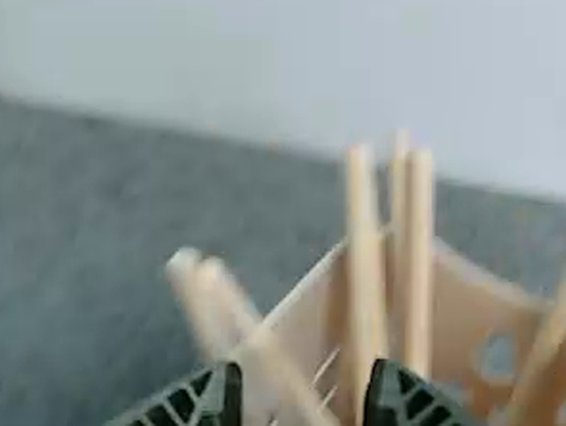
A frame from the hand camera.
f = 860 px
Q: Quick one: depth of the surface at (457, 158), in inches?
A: About 18.7 inches from the camera.
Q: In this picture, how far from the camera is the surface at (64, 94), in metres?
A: It's about 0.530 metres away.
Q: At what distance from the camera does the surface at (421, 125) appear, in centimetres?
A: Looks like 46.9 centimetres.
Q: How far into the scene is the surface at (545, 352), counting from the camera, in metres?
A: About 0.198 metres from the camera.
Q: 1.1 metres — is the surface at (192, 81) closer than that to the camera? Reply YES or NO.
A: YES
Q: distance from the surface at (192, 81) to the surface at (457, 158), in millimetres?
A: Best guess: 156 millimetres.
